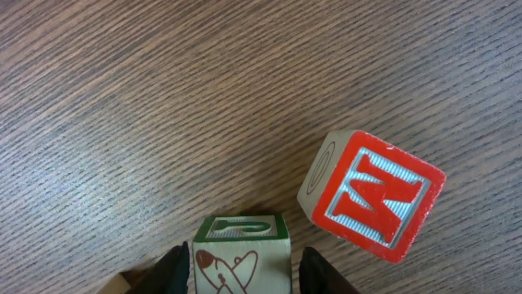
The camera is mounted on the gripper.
whats the distance gripper tips -> the wooden block near (242, 243)
Answer: ~1.0cm
Where is the red-edged block near (371, 188) relative to my fingertips, in my own frame?
Answer: Right 3.6cm; up 2.6cm; forward 0.1cm
